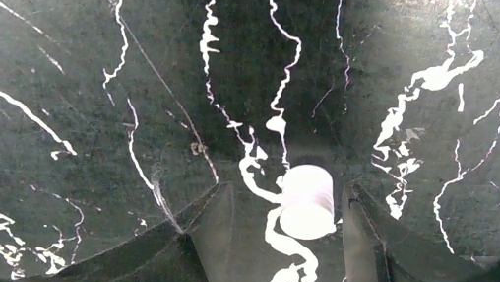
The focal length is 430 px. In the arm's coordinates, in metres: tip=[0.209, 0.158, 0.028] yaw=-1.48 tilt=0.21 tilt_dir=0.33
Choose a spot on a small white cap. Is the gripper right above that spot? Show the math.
Small white cap: at (307, 201)
Going straight down, the gripper lands at: (289, 159)
Offset right in the image ≈ 0.008 m
Offset up in the image ≈ -0.005 m
Image right, in the arm's axes = (cos(yaw), sin(yaw)) = (cos(-1.48), sin(-1.48)) = (0.091, -0.996)
Image up, in the arm's axes = (-sin(yaw), cos(yaw)) = (0.996, 0.091)
Move = offset right × image right + offset up × image up = 0.008 × (0.091, -0.996) + (-0.005) × (0.996, 0.091) = (-0.004, -0.008) m
New position = tip + move = (0.209, 0.158) + (-0.004, -0.008) = (0.205, 0.150) m
Length of the move = √((-0.004)² + (-0.008)²) = 0.009 m
Lined up (within 0.02 m)? 0.009 < 0.02, so yes
